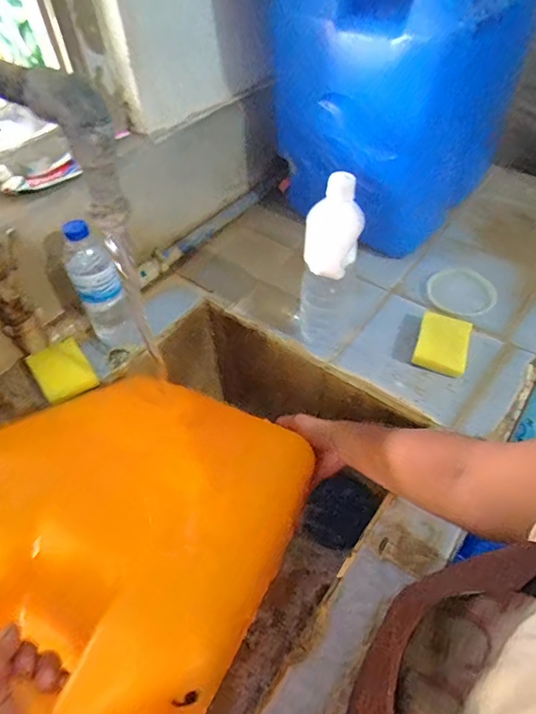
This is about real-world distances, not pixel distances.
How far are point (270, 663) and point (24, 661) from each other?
0.46 meters

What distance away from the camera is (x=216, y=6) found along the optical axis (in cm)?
69.2

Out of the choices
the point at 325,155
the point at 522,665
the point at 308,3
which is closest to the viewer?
the point at 522,665

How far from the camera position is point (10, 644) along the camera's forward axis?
315 mm

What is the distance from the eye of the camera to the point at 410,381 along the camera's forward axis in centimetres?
65.5

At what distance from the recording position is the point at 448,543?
501mm

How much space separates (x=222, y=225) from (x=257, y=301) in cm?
23.2

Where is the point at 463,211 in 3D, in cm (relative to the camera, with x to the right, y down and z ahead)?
(38.8, -28.9, 88.7)

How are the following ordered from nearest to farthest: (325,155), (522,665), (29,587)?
(522,665), (29,587), (325,155)

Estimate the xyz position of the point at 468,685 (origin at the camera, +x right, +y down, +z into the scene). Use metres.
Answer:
(0.109, 0.178, 0.242)

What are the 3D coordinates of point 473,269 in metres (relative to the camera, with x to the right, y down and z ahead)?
(0.349, -0.148, 0.758)

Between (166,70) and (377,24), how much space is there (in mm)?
320

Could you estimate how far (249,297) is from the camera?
2.541 feet

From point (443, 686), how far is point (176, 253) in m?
0.73

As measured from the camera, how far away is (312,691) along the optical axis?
420mm

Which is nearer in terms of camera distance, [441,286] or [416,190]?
[441,286]

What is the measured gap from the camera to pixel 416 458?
481 mm

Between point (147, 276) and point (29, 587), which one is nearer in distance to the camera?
point (29, 587)

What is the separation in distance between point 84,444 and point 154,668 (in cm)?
23.6

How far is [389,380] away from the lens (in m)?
0.66

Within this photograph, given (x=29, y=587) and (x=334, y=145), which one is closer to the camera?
(x=29, y=587)

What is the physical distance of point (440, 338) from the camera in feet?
2.13

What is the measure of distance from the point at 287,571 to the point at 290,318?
0.42m
